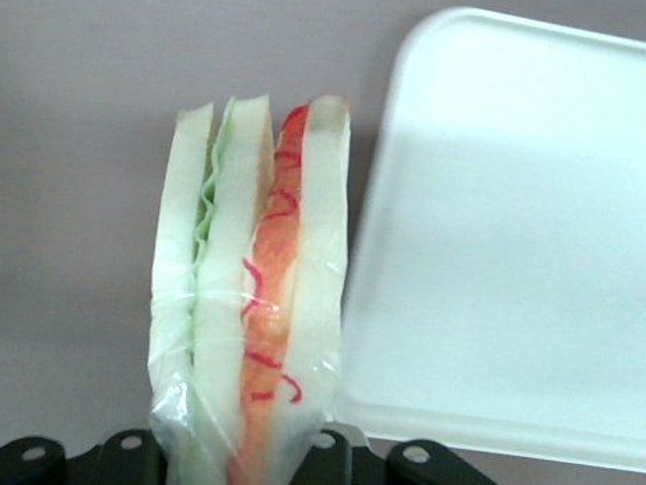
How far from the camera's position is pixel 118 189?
0.992 ft

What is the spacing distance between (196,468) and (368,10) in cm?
24.3

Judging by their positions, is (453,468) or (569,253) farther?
(569,253)

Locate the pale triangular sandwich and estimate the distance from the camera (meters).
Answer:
(249,343), 0.121 meters

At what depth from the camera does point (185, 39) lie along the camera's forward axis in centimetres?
27.7

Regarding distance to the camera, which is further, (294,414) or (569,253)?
(569,253)

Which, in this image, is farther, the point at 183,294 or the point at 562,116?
the point at 562,116

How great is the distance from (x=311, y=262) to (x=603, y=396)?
1.059ft

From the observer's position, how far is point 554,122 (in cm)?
30.6

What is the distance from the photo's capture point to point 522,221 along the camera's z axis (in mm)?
326

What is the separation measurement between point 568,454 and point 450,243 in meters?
0.185

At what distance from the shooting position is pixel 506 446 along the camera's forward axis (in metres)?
0.383

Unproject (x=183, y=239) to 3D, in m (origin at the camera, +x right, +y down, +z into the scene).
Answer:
(-0.035, -0.001, 0.136)

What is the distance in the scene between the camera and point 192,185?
0.481 ft

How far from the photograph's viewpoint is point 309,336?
0.124m

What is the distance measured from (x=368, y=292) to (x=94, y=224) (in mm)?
168

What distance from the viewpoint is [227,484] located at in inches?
4.25

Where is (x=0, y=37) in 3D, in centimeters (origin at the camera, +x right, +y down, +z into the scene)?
(-16.8, -10.8, 26.8)
